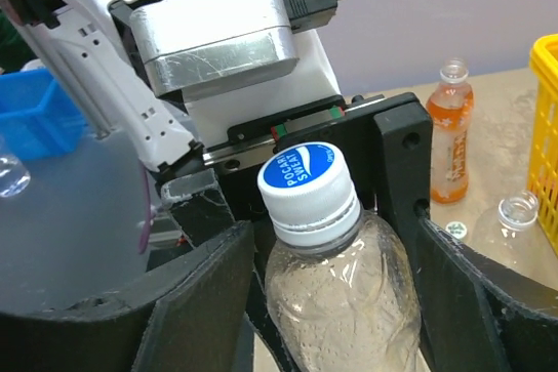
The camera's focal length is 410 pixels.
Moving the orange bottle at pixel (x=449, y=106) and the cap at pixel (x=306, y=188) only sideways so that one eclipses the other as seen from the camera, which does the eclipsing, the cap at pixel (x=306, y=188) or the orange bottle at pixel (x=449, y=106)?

the cap

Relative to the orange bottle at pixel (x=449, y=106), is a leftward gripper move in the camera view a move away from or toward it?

away from

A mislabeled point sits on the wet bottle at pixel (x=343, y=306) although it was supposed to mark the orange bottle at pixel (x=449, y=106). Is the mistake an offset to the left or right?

left

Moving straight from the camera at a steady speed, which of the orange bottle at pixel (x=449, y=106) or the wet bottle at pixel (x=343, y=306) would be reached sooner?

the wet bottle

